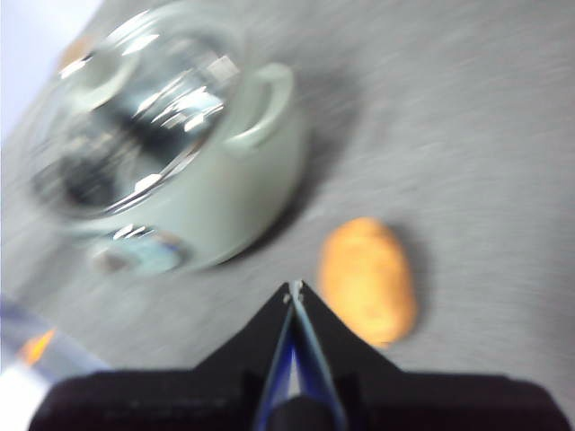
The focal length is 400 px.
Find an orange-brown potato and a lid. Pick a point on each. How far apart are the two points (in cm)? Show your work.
Orange-brown potato: at (364, 268), depth ≈ 29.2 cm
Lid: at (132, 111), depth ≈ 44.3 cm
Gap across the image ≈ 27.3 cm
Depth gap = 44.3 - 29.2 = 15.1 cm
Distance = sqrt(gap across the image^2 + depth gap^2) = sqrt(27.3^2 + 15.1^2) = 31.2 cm
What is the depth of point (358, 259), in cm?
29.8
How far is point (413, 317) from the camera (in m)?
0.309
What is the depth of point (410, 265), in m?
0.327
